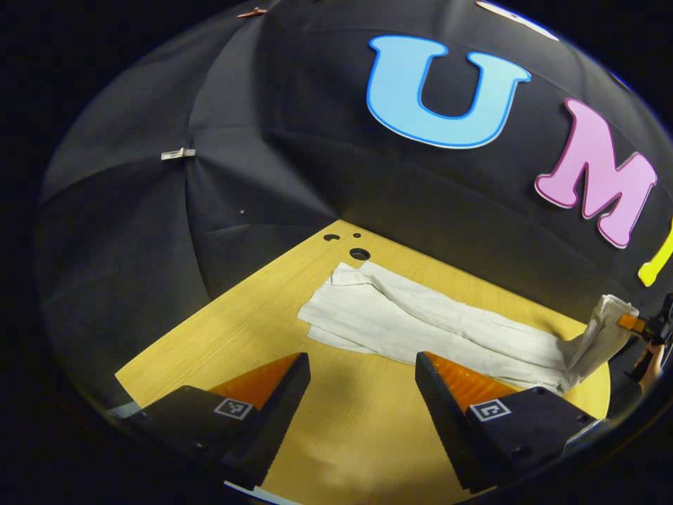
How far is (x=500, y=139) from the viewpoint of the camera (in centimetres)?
29.0

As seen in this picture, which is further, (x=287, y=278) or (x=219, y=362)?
(x=287, y=278)

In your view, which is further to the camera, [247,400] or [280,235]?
[280,235]

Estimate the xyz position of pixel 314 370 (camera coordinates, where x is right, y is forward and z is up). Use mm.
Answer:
(-38, 287, -196)

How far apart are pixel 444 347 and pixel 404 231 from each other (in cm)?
36.2

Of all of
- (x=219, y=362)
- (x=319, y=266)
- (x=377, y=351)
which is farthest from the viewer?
(x=319, y=266)

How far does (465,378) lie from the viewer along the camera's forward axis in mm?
91

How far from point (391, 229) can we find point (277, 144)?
433mm

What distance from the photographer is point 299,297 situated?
16.35 inches

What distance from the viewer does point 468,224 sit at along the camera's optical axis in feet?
1.504

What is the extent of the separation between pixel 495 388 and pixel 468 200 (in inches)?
18.07

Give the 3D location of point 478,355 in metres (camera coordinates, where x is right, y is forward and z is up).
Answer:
(0.259, 0.317, -0.221)

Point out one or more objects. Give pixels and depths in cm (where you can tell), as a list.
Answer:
- table (365, 434)
- cuffs (330, 308): 39.8 cm

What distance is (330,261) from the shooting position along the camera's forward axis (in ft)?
1.729

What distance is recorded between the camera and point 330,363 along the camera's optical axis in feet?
0.989

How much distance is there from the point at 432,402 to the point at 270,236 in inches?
28.36

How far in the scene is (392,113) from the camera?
14.54 inches

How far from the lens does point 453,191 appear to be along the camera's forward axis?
0.425 meters
